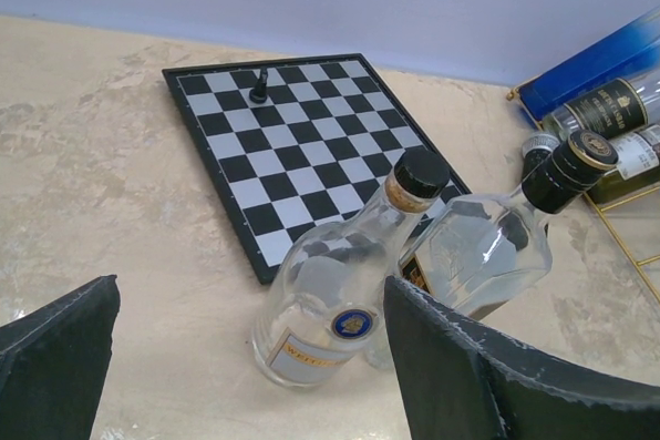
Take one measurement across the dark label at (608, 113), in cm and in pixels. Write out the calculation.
Physical size: about 7.2 cm
Edges: (597, 89), (618, 135)
Apparent size = sqrt((618 - 597)^2 + (135 - 89)^2) = 51 px
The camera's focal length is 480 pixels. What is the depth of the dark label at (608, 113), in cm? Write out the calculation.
Depth = focal length * physical size / apparent size = 480 * 7.2 / 51 = 67.8 cm
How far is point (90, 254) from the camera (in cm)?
45.1
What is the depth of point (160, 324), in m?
0.428
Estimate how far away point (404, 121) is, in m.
0.663
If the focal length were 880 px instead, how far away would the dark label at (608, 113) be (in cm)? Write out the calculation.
Depth = focal length * physical size / apparent size = 880 * 7.2 / 51 = 124.2 cm
